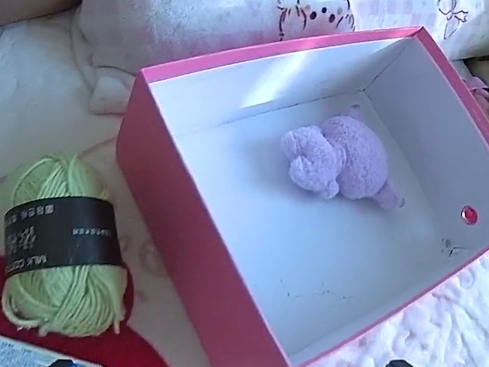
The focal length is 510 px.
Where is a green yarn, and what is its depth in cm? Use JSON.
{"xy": [64, 249], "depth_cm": 28.8}
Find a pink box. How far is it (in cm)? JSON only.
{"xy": [194, 263], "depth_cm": 32.0}
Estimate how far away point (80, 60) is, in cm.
40.4
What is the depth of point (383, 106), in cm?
49.3
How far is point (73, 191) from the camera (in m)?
0.30
